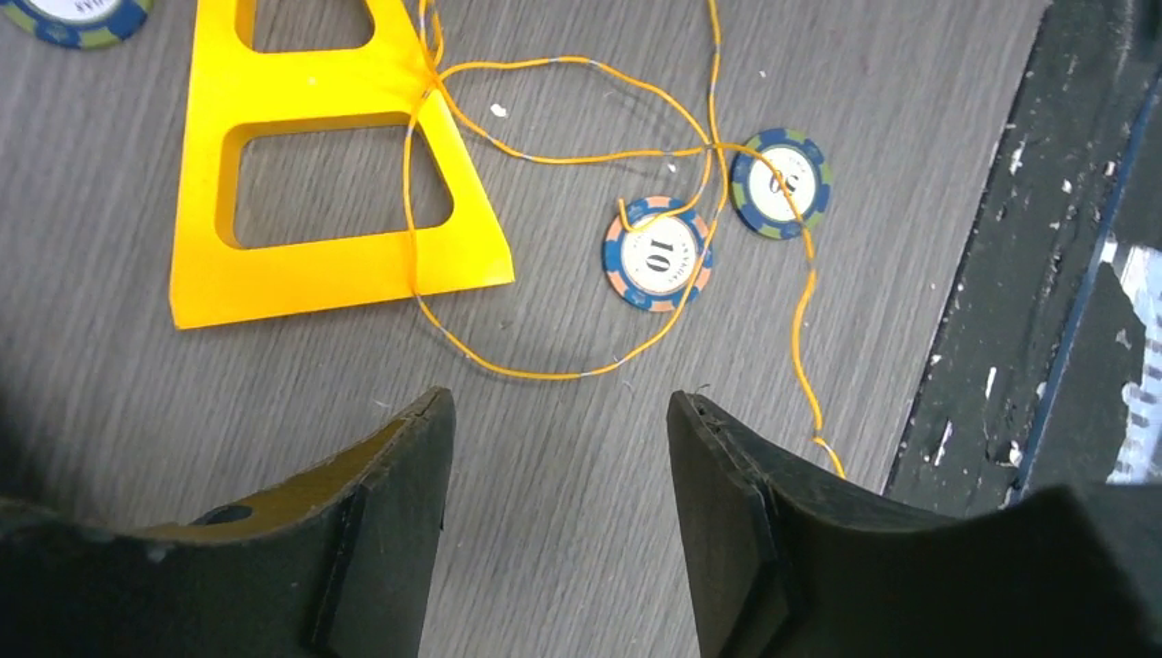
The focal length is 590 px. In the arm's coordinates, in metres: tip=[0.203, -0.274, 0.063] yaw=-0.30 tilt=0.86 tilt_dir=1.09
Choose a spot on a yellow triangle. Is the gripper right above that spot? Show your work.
Yellow triangle: at (263, 95)
Spot straight below the gripper: (537, 379)
Offset right in the image ≈ -0.079 m
Offset up in the image ≈ 0.083 m
Image right, in the arm's axes = (cos(yaw), sin(yaw)) = (cos(-0.30), sin(-0.30)) = (0.955, -0.296)
Image up, in the arm's axes = (-sin(yaw), cos(yaw)) = (0.296, 0.955)
Move = offset right × image right + offset up × image up = -0.079 × (0.955, -0.296) + 0.083 × (0.296, 0.955) = (-0.051, 0.103) m
Goal = tip + move = (0.203, -0.274) + (-0.051, 0.103) = (0.152, -0.171) m
Distance to move = √((-0.051)² + 0.103²) = 0.115 m
Lined up (within 0.02 m)? 0.115 ≥ 0.02, so no
